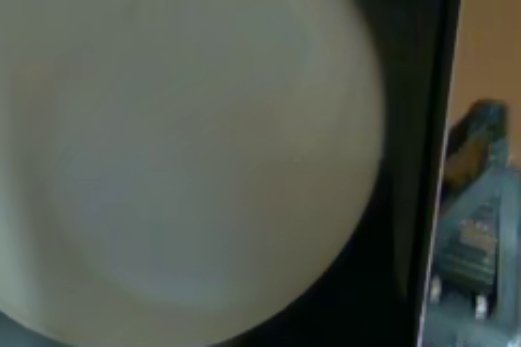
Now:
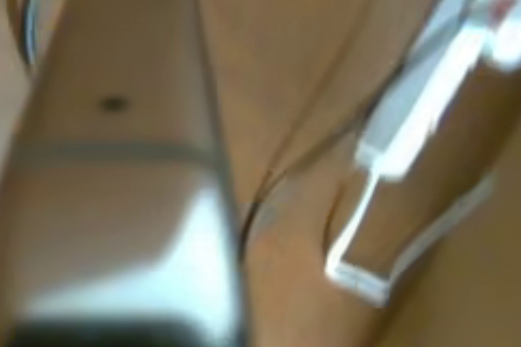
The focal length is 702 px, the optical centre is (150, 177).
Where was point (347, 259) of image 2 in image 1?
out of view
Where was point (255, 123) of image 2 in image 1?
out of view
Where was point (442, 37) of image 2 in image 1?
out of view
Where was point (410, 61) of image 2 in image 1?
out of view
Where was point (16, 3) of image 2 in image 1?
out of view
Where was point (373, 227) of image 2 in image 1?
out of view
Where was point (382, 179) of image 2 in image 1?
out of view
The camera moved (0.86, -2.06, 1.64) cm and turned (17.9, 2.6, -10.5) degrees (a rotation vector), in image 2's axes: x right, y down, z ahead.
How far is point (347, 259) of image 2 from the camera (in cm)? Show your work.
Same point in image 1: out of view, so can't triangulate
Depth by eye ≈ 60.5 cm
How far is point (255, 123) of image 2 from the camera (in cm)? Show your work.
Same point in image 1: out of view, so can't triangulate
Depth by eye ≈ 37.8 cm
